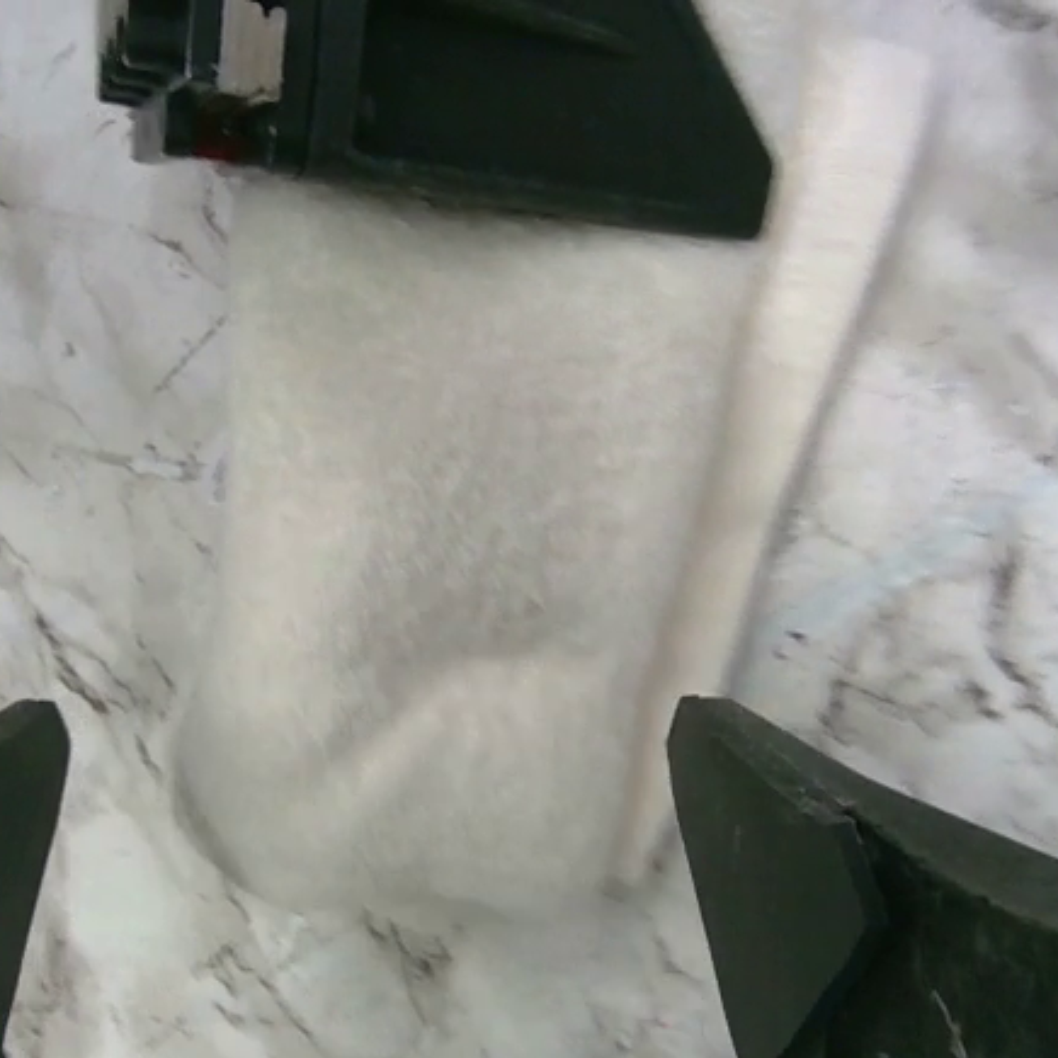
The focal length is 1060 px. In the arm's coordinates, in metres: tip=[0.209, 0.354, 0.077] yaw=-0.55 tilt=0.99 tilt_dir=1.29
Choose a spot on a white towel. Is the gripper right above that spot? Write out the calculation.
White towel: at (527, 389)
Spot straight below the gripper: (421, 711)
Offset right in the image ≈ 0.019 m
Offset up in the image ≈ 0.049 m
Image right, in the arm's axes = (cos(yaw), sin(yaw)) = (cos(-0.55), sin(-0.55)) = (0.853, -0.523)
Image up, in the arm's axes = (-sin(yaw), cos(yaw)) = (0.523, 0.853)
Move = offset right × image right + offset up × image up = 0.019 × (0.853, -0.523) + 0.049 × (0.523, 0.853) = (0.042, 0.032) m
New position = tip + move = (0.209, 0.354) + (0.042, 0.032) = (0.251, 0.386) m
Length of the move = √(0.042² + 0.032²) = 0.053 m
Lined up (within 0.02 m)? 0.053 ≥ 0.02, so no
